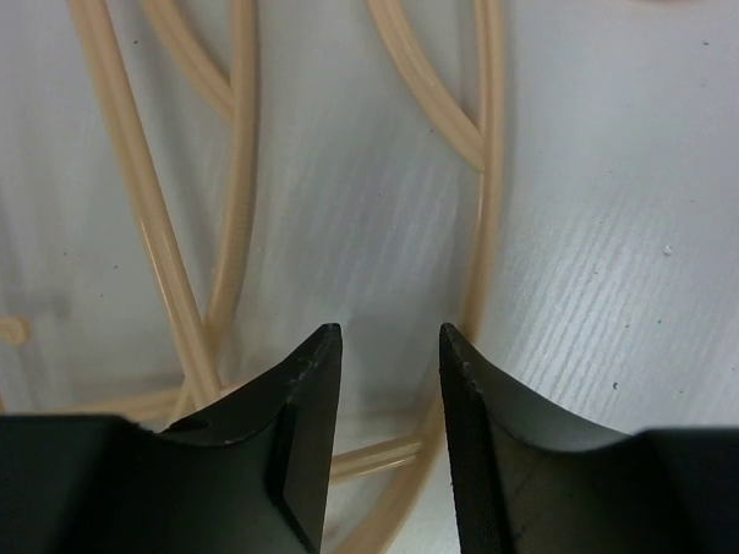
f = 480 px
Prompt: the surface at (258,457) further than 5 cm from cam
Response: Yes

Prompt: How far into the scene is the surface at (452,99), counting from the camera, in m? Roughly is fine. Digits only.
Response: 0.14

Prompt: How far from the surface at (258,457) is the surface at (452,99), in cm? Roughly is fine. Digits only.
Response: 12

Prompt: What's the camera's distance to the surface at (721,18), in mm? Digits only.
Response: 134

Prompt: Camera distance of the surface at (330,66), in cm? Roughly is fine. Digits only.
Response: 15

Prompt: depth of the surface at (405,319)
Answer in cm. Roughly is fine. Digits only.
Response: 16

